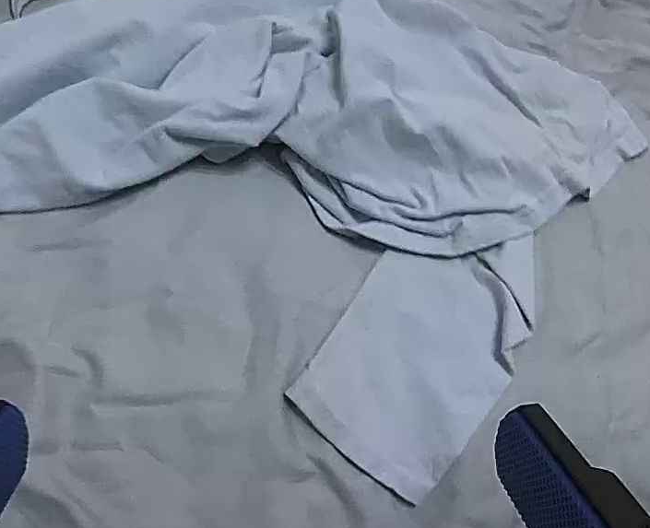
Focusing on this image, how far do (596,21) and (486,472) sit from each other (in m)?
0.339

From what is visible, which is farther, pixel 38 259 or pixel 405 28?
pixel 405 28

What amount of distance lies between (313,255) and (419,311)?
0.060m

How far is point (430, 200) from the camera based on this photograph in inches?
11.75

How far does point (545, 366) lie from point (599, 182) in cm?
13.3

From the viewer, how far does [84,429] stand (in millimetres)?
228

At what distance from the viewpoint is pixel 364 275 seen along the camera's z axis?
0.278m

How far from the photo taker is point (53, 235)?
246mm

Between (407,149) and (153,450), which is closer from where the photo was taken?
(153,450)

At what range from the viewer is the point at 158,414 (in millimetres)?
238

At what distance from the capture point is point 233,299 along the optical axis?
25.9 centimetres

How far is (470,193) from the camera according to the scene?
307 millimetres

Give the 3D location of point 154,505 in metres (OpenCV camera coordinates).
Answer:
(-0.073, 0.109, 0.226)

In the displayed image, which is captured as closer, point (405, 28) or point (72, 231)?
point (72, 231)

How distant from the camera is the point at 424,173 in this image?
304 mm

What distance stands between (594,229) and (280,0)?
0.238 meters

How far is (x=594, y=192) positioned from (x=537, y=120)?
0.059 metres

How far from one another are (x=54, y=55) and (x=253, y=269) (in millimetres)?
161

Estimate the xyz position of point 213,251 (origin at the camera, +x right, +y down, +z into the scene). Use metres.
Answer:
(-0.053, -0.006, 0.264)

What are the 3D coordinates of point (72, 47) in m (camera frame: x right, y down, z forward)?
(-0.136, -0.119, 0.270)

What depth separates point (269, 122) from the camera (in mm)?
288
